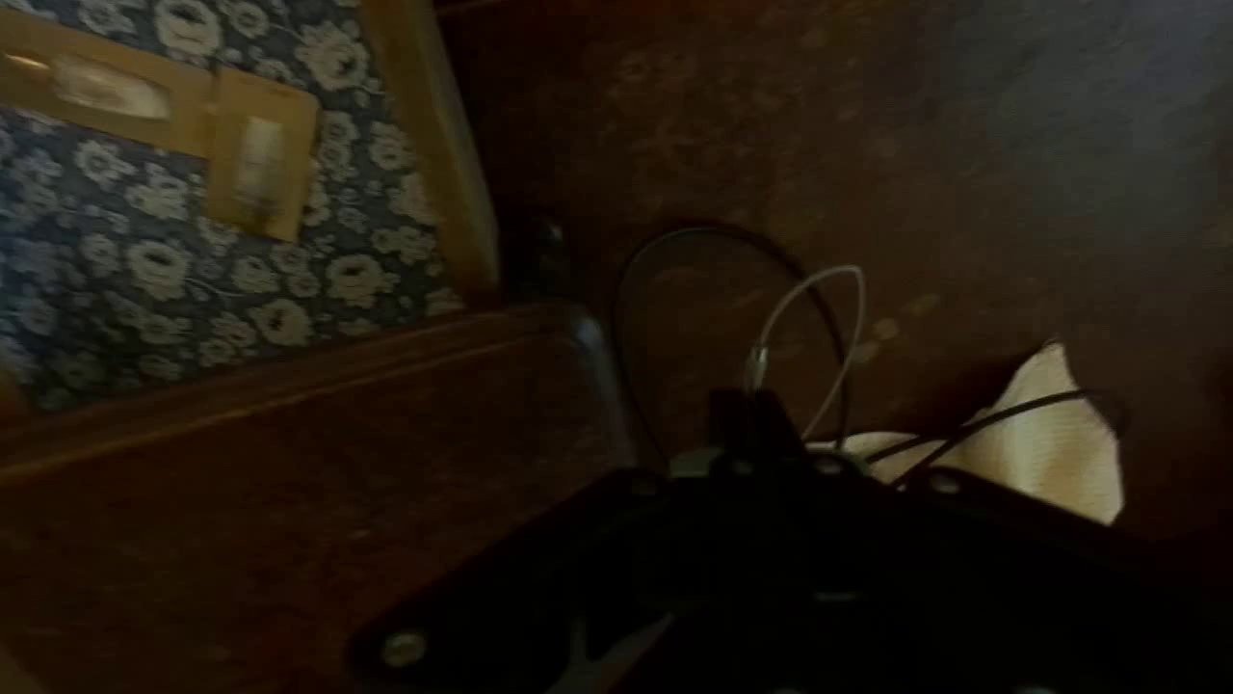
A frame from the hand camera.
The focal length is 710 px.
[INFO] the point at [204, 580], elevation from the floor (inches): 5.0
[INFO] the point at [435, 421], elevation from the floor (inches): 4.9
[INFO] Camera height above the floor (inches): 12.6
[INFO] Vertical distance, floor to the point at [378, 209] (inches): 1.4
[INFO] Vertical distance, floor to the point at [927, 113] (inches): 0.0
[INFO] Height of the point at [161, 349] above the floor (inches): 1.5
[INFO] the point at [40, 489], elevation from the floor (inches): 5.0
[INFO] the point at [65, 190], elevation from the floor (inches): 1.4
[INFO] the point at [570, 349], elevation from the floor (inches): 4.8
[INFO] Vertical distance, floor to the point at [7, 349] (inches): 3.1
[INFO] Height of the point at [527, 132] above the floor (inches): 0.0
